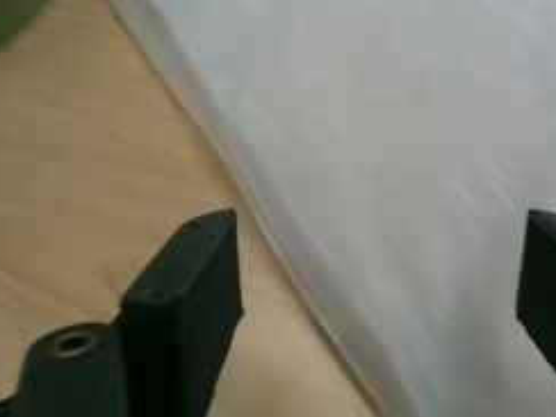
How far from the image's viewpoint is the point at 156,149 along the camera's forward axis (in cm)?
17.7

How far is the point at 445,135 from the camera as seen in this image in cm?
16.0

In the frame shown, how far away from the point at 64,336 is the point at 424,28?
18.0 cm

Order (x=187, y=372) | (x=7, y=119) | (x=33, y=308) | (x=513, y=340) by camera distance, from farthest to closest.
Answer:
(x=7, y=119)
(x=33, y=308)
(x=513, y=340)
(x=187, y=372)

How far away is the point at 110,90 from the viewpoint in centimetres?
20.1

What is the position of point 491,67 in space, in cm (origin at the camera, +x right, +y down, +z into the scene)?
(7.9, -5.3, 17.7)

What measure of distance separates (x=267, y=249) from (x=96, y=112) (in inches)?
3.68

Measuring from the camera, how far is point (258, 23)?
0.701ft

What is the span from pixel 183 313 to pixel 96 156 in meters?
0.124

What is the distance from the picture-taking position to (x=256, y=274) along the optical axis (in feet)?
0.457

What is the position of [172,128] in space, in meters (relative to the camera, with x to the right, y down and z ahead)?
(-0.037, -0.028, 0.182)

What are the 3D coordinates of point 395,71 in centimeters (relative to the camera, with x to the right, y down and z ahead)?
(4.4, -5.1, 18.2)

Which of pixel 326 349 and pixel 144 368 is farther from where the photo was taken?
pixel 326 349

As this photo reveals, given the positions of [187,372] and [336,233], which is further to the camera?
[336,233]

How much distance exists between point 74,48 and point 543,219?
0.666 ft

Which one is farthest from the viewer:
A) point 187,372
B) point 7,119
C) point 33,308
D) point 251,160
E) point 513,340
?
point 7,119

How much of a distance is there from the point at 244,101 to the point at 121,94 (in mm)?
49

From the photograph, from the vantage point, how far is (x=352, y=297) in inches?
5.14

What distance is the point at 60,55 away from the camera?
0.220m

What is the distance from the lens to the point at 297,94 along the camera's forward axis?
182 millimetres

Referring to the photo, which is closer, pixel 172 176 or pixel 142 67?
pixel 172 176

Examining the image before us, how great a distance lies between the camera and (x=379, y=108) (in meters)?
0.171
